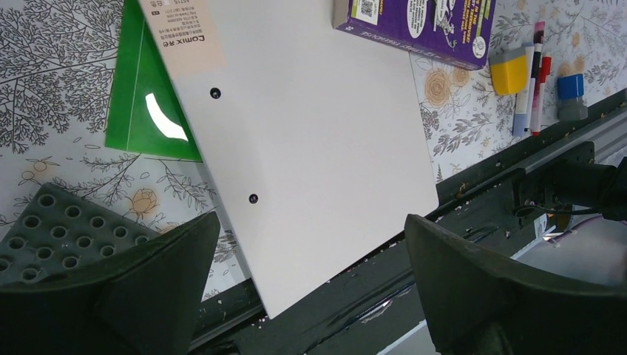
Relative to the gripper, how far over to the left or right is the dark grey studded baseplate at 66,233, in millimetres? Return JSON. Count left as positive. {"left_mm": 168}
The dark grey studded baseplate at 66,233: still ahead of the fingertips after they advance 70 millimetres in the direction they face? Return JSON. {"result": false}
